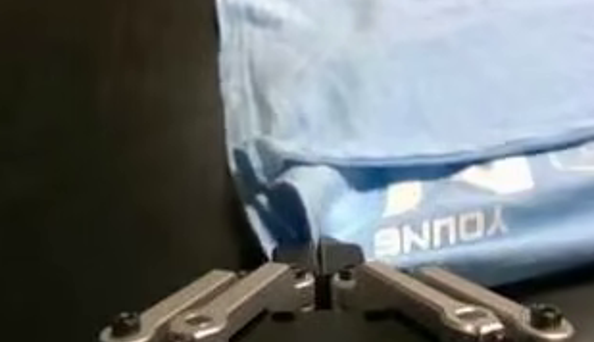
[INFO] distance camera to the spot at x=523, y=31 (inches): 13.1
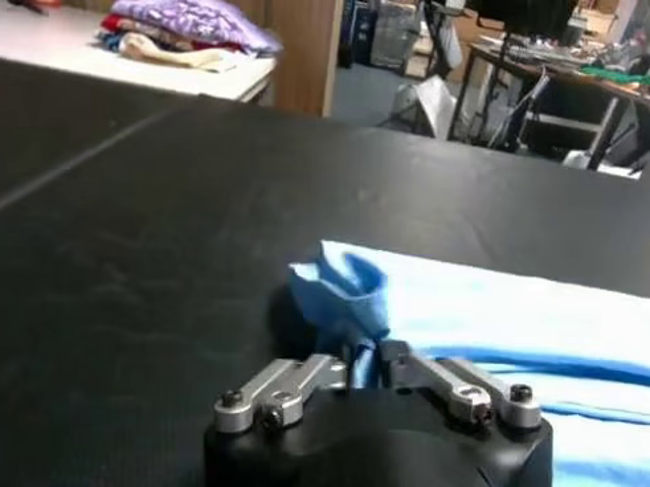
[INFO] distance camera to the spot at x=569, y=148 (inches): 144.7
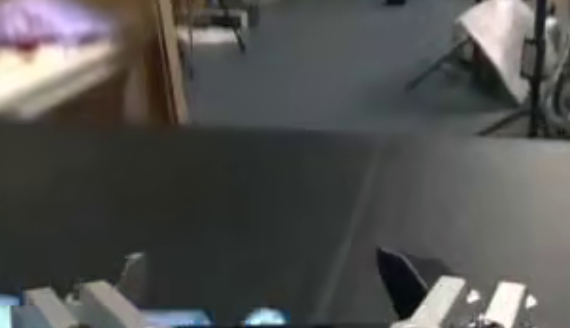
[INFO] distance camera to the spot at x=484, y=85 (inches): 130.0
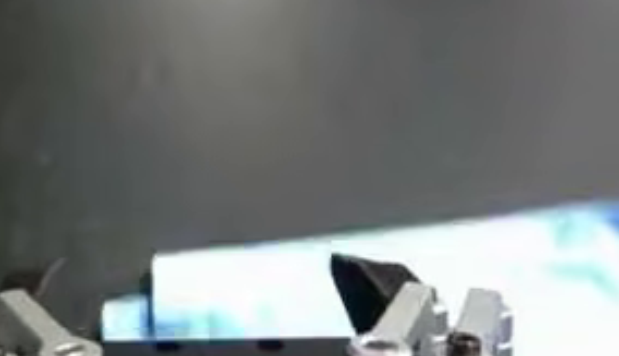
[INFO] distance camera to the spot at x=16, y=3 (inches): 17.6
